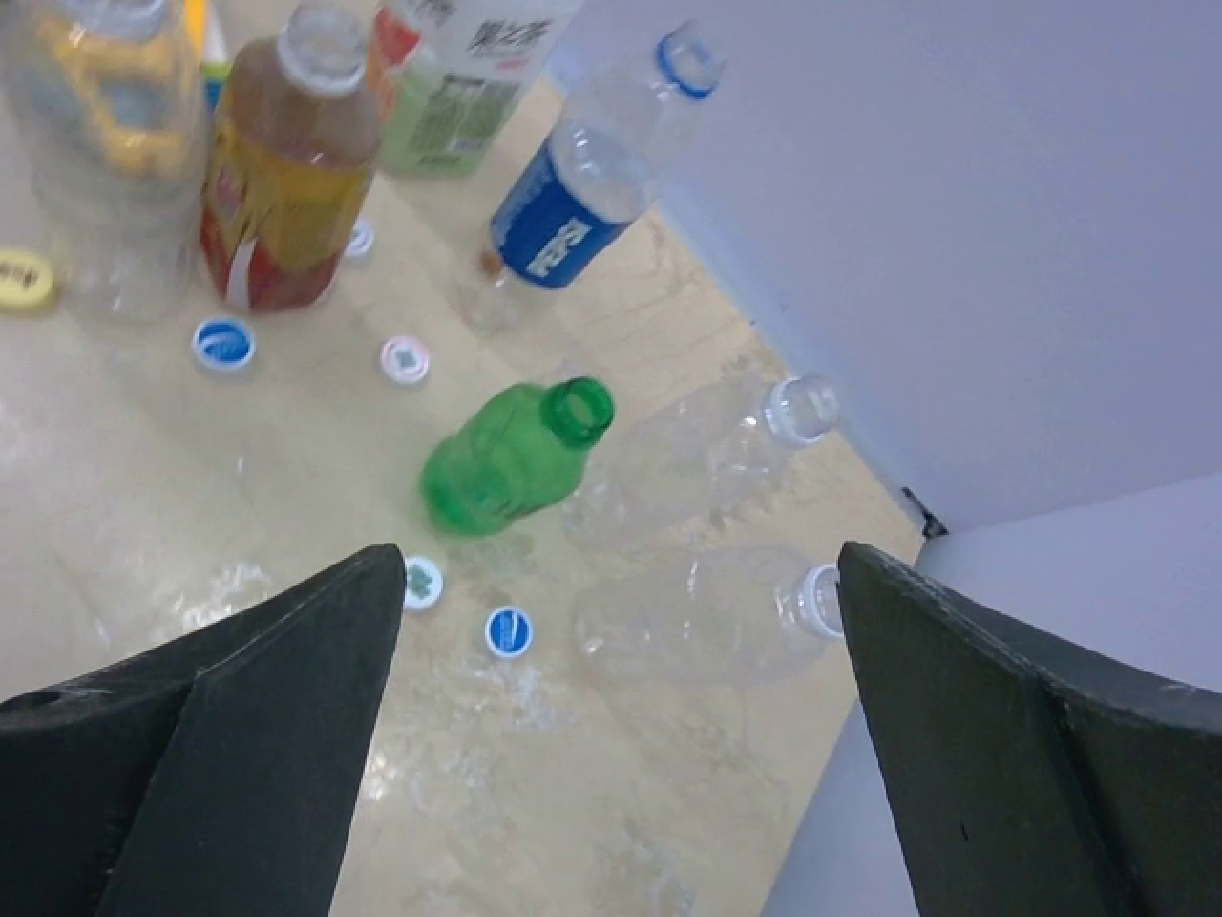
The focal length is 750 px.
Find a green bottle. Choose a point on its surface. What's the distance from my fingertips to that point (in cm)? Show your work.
Where the fingertips would meet: at (618, 560), depth ≈ 14.9 cm
Green bottle: at (516, 459), depth ≈ 35.0 cm
Forward = object depth - fingertip depth = 35.0 - 14.9 = 20.1 cm
Right of the fingertips ≈ -5.0 cm
Down from the fingertips ≈ -2.3 cm
Total distance = √(forward² + right² + down²) = √(20.1² + (-5.0)² + (-2.3)²) = 20.8 cm
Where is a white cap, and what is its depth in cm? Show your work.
Location: (426, 581)
Edges: (422, 611), (425, 557)
Size in the image = √((425 - 422)² + (611 - 557)²) = 54 px
Physical size ≈ 2.9 cm
Depth = focal length · physical size / size in the image = 750 · 2.9 / 54 = 40.3 cm
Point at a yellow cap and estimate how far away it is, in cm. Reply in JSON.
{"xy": [27, 276], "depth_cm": 35.1}
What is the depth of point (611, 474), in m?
0.512
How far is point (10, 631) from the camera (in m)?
0.322
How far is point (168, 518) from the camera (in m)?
0.366
